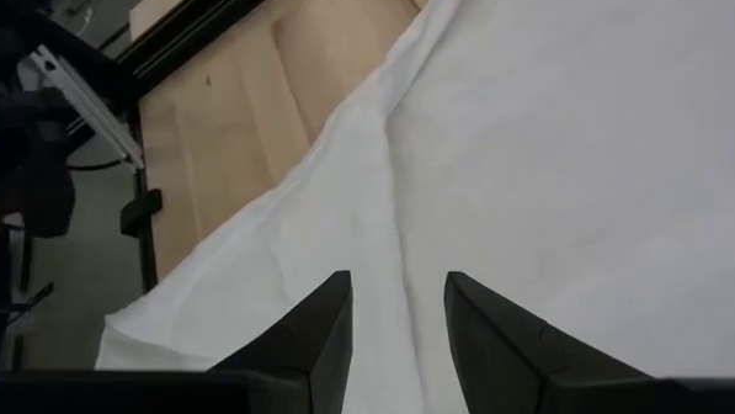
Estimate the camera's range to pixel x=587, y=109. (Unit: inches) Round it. 10 in
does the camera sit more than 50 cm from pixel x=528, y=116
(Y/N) N
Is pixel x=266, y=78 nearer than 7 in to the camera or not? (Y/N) N
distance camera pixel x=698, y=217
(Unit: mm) 212 mm
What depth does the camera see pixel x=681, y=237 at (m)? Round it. 0.21 m
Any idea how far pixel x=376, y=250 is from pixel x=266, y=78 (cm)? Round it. 23 cm
